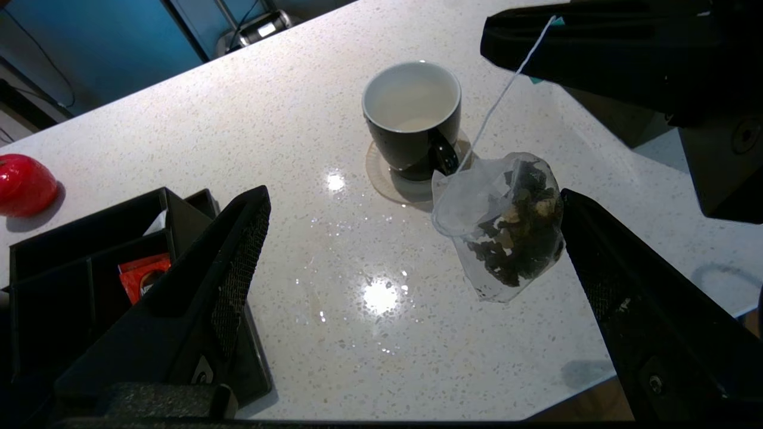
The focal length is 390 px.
(1) Grasp planning: width of the cup at pixel 412,94, in cm? Tell me briefly.
Solution: The breadth of the cup at pixel 412,94 is about 8.4 cm.
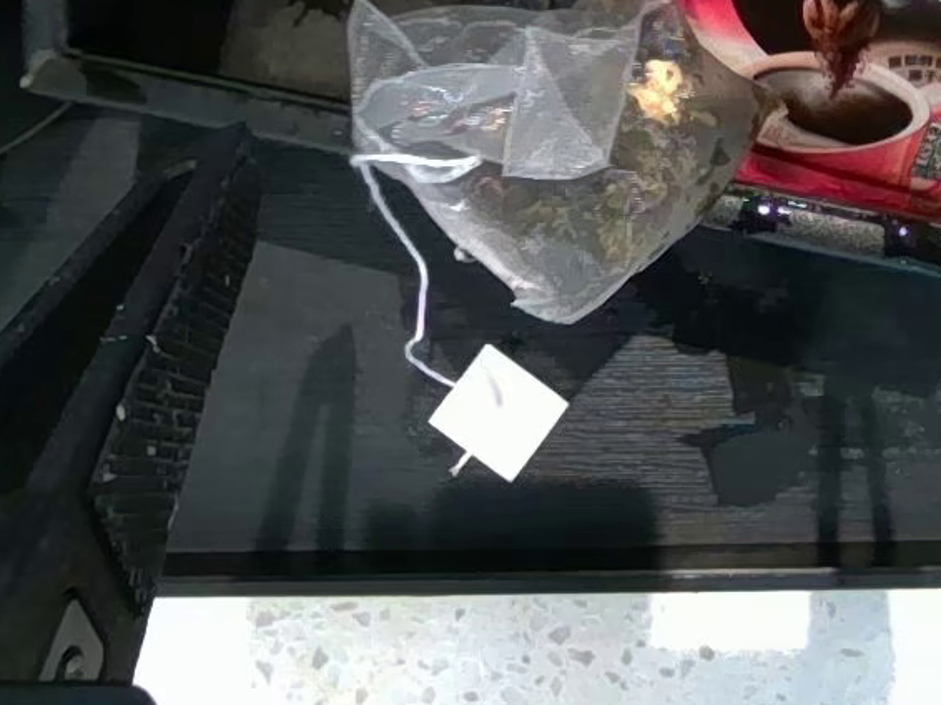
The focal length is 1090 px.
(2) Grasp planning: width of the paper tag, in cm? Tell me briefly.
Solution: The breadth of the paper tag is about 2.1 cm.
